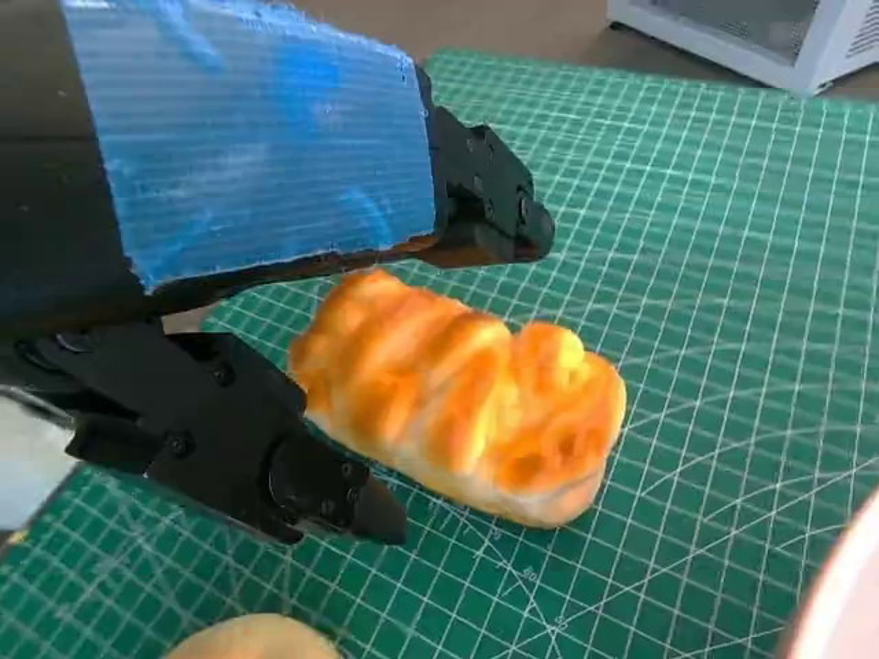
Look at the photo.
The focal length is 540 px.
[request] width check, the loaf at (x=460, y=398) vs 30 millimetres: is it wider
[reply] yep
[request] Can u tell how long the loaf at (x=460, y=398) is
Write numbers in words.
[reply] one hundred four millimetres
